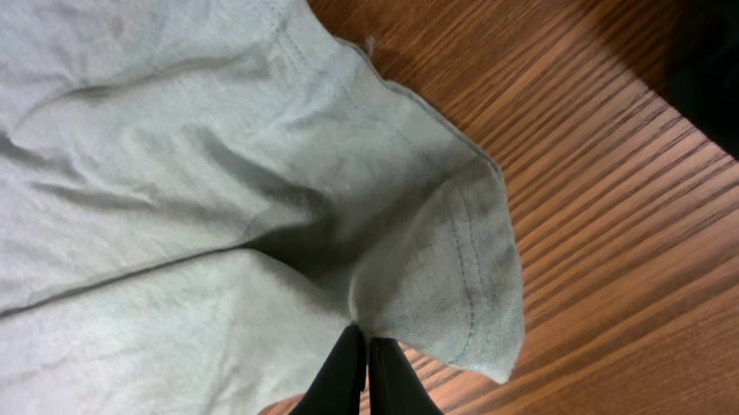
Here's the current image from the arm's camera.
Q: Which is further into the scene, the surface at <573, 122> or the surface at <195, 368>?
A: the surface at <195, 368>
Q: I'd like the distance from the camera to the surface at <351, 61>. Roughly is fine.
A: 0.16 m
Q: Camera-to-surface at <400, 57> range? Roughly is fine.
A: 0.16 m
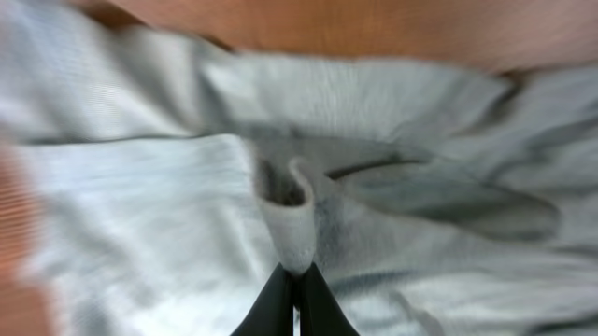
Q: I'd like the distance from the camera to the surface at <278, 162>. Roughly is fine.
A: 0.14 m
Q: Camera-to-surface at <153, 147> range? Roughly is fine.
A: 0.13 m
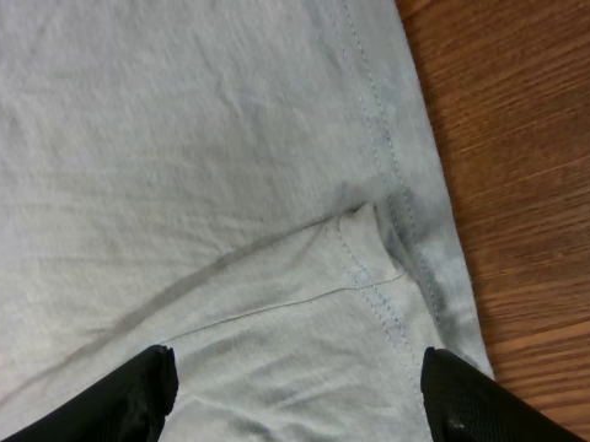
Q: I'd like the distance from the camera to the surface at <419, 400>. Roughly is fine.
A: 0.17 m
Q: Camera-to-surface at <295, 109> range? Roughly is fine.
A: 0.15 m
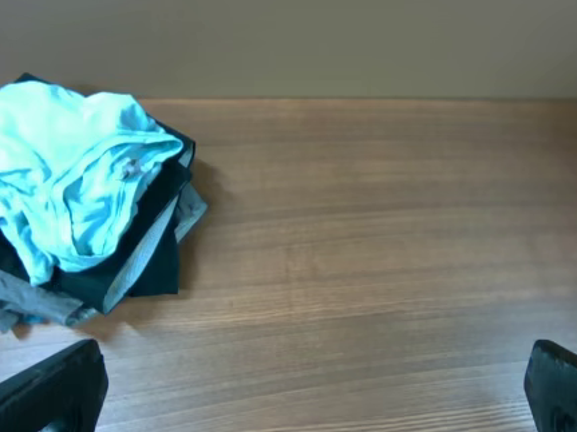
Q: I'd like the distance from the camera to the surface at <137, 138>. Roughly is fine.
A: 0.48 m
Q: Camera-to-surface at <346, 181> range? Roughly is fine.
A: 0.66 m
